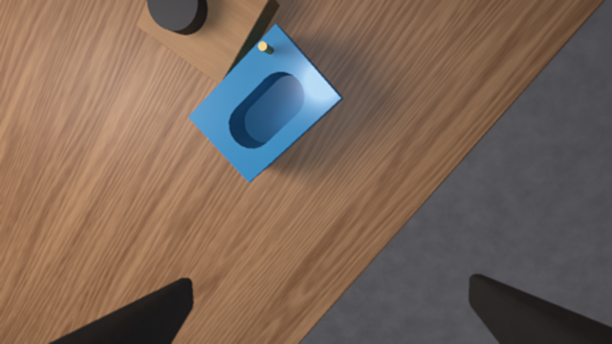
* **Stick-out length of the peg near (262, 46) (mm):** 16
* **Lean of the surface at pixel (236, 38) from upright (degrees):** 90
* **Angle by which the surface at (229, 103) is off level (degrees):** 0
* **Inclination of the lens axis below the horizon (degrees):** 75
